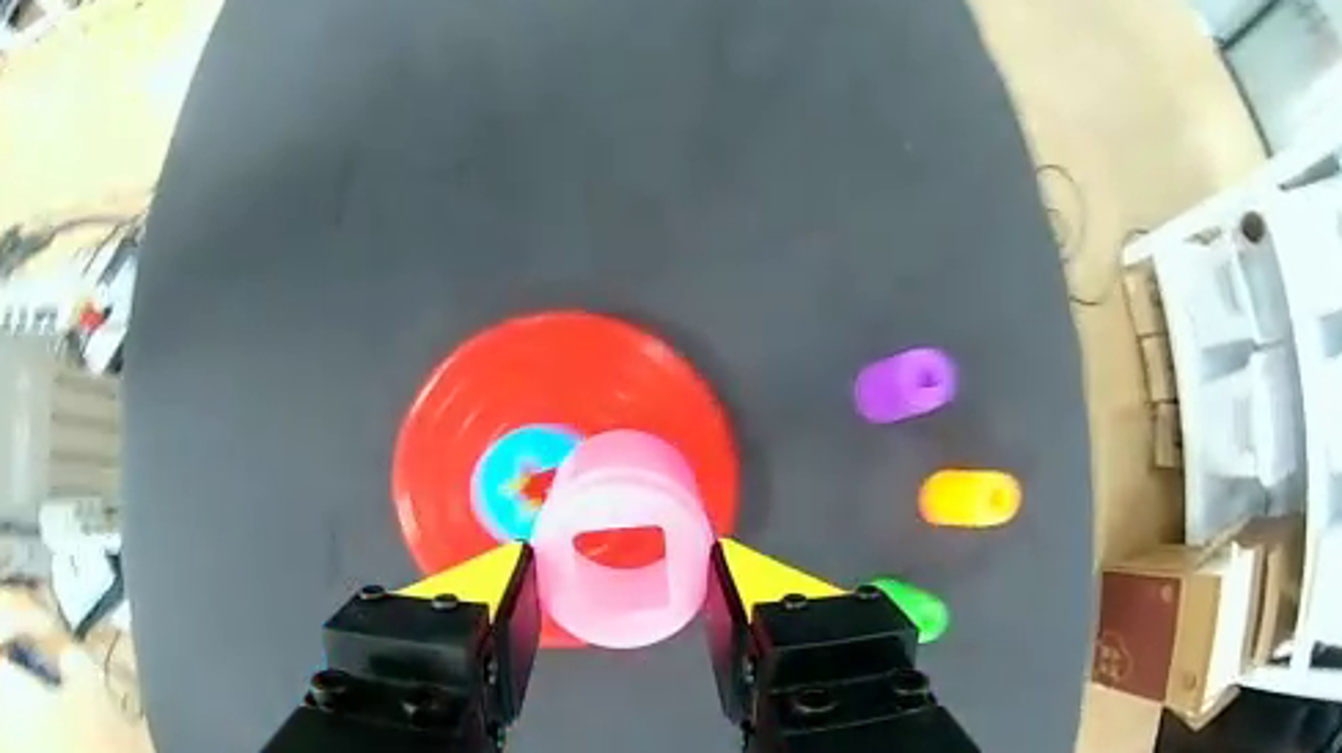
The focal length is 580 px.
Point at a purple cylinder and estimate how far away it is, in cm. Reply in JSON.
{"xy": [903, 386], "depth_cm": 26.9}
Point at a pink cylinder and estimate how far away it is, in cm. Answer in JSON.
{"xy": [628, 479], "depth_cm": 11.3}
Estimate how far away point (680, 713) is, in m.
0.271
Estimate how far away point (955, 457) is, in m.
0.302
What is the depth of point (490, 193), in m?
0.326
